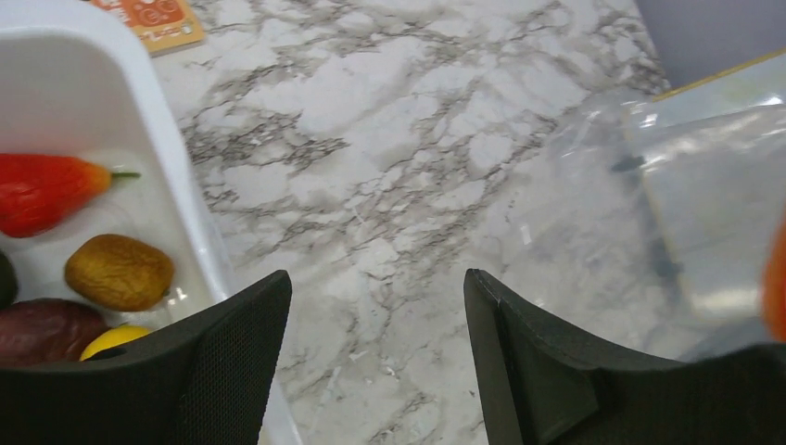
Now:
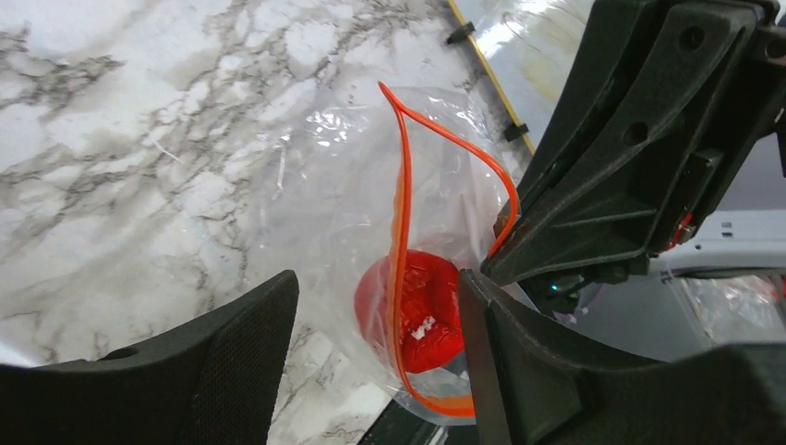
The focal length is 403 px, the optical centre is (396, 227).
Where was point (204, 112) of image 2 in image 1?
[393, 191]
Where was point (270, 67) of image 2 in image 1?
[452, 165]
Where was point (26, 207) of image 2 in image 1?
[260, 234]
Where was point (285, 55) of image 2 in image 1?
[466, 157]
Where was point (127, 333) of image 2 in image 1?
[289, 349]
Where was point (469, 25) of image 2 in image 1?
[640, 158]
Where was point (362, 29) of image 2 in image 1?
[536, 145]
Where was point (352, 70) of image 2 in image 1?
[519, 179]
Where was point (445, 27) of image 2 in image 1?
[614, 154]
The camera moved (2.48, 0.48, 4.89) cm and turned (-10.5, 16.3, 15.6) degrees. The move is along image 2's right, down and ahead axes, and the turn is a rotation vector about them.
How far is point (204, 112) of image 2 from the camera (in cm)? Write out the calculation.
In image 1: (393, 191)
Lens distortion: small
Corrected for the turn = (393, 191) rotated by (10.5, -16.3, -15.6) degrees = (253, 130)
Parallax in x = 253 - 204 = 49 px
Pixels from centre = 253 - 396 = -143 px
Depth = (focal length × move right - pixels from centre × move ahead) / parallax = (403 × 2.48 - (-143) × 4.89) / 49 = (999.44 - (-699.27)) / 49 = 1698.71 / 49 = 34.7 cm
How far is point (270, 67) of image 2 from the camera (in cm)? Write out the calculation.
In image 1: (452, 165)
Lens distortion: small
Corrected for the turn = (452, 165) rotated by (10.5, -16.3, -15.6) degrees = (307, 88)
Parallax in x = 307 - 270 = 37 px
Pixels from centre = 307 - 396 = -89 px
Depth = (focal length × move right - pixels from centre × move ahead) / parallax = (403 × 2.48 - (-89) × 4.89) / 37 = (999.44 - (-435.21)) / 37 = 1434.65 / 37 = 38.8 cm
